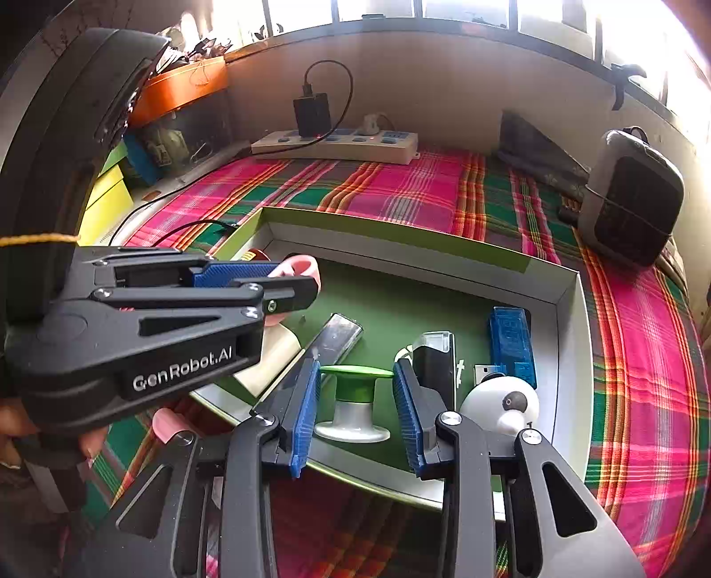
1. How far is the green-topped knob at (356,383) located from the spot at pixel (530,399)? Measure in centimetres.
8.3 centimeters.
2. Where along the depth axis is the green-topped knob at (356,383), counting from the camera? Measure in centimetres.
11.1 centimeters.
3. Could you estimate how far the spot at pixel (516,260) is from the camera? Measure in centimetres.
15.0 centimeters.
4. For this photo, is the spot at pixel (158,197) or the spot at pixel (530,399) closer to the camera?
The spot at pixel (530,399).
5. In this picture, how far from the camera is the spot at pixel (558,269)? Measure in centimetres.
13.7 centimeters.
